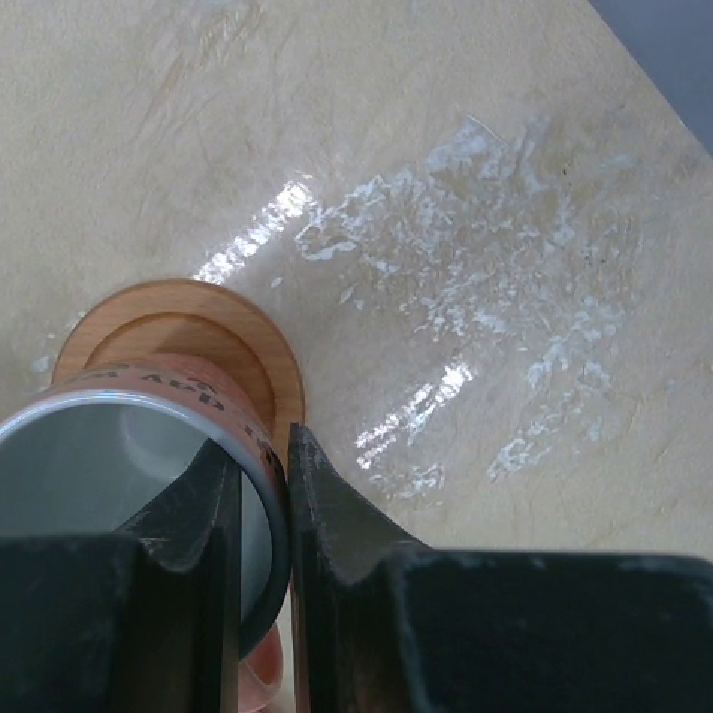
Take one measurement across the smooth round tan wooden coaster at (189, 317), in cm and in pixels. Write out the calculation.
Physical size ≈ 8.0 cm
Opposite edges: (85, 316), (302, 393)
Size in pixels = sqrt((302 - 85)^2 + (393 - 316)^2) = 230 px
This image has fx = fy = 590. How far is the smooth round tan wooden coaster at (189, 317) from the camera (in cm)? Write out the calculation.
Distance from the camera = focal length * physical size / size in pixels = 590 * 8.0 / 230 = 20.5 cm
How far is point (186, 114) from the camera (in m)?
0.197
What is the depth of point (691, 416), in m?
0.209
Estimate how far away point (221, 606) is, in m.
0.080
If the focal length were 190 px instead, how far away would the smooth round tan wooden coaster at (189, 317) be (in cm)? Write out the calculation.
Distance from the camera = focal length * physical size / size in pixels = 190 * 8.0 / 230 = 6.6 cm
